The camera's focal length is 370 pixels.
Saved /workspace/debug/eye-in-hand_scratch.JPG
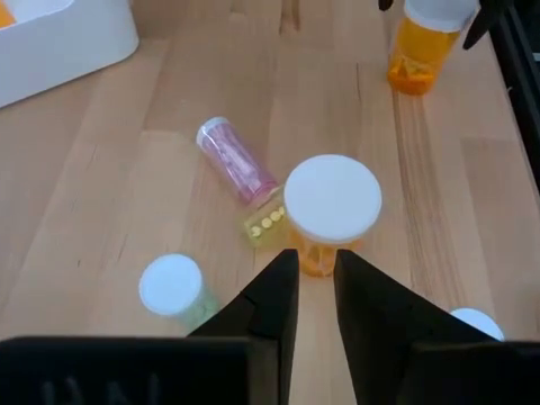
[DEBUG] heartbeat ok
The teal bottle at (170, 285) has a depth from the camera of fifteen centimetres.
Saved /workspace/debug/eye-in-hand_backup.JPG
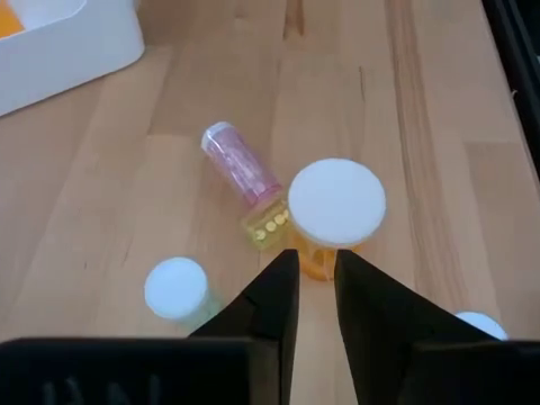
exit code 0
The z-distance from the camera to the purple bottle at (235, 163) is twenty-four centimetres.
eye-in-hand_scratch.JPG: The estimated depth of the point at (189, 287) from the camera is fifteen centimetres.
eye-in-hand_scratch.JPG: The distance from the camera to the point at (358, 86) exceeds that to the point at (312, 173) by twelve centimetres.
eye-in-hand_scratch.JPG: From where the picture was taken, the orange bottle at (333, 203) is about seventeen centimetres away.
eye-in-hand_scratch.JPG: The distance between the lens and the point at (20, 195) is twenty-five centimetres.
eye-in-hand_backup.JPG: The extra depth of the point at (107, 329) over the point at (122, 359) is seventeen centimetres.
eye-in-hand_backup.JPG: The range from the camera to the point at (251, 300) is seven centimetres.
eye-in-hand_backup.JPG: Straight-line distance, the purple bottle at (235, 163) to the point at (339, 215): ten centimetres.
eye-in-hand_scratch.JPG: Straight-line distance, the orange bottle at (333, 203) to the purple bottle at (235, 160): nine centimetres.
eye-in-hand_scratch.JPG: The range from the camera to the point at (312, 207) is sixteen centimetres.
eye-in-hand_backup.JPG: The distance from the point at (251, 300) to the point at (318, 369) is fourteen centimetres.
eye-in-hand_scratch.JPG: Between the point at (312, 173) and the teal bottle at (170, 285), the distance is eight centimetres.
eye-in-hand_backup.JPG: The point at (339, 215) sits sixteen centimetres from the camera.
